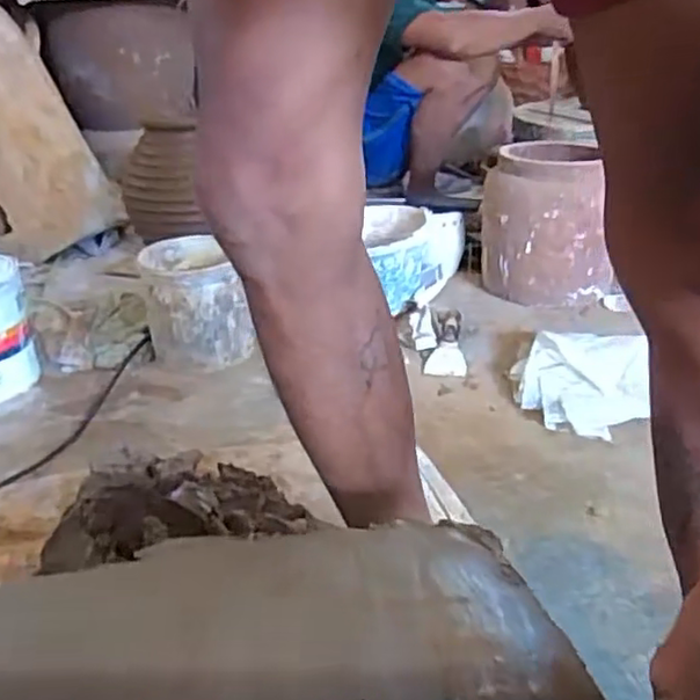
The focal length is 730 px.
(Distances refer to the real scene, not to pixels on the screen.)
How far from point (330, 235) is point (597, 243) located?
101.1 centimetres

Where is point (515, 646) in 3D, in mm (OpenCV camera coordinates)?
(92, 165, 404)

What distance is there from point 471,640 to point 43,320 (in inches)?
39.88

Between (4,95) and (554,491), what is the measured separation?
144.7 centimetres

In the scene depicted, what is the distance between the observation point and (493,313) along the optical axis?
4.705ft

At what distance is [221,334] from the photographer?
117.8 cm

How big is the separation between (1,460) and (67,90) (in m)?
1.25

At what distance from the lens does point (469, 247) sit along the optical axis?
1.58m

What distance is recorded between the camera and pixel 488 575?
0.45 meters

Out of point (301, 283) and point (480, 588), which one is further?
point (301, 283)

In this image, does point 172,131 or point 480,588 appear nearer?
point 480,588

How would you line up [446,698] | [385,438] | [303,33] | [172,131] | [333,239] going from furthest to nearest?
[172,131]
[385,438]
[333,239]
[303,33]
[446,698]

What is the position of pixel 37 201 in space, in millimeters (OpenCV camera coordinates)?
(-684, -326, 1629)

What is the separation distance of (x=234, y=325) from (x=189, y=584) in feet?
2.59

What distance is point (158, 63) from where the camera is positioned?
194.2cm

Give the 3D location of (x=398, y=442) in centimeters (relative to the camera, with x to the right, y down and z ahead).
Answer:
(3.8, 7.2, 57.2)

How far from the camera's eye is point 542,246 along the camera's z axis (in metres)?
1.36

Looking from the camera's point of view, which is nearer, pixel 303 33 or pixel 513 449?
pixel 303 33

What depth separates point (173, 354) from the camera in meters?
1.18

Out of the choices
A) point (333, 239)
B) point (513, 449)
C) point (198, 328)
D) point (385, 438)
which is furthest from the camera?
point (198, 328)

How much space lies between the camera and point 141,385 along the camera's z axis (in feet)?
3.94

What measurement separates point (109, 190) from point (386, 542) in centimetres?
149.0

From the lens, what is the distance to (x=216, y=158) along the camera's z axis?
438 millimetres
